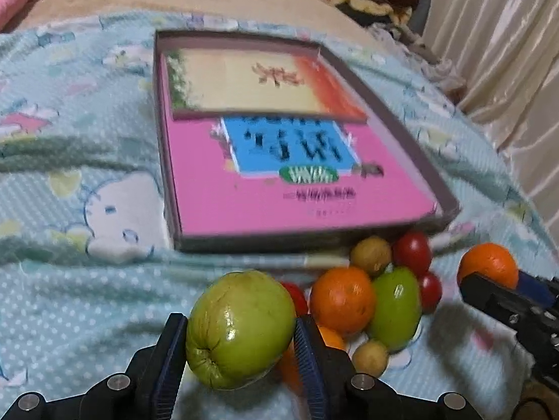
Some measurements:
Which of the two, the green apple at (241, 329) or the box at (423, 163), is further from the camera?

The box.

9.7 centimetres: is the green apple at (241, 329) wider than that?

No.

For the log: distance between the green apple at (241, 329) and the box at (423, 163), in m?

0.241 metres.

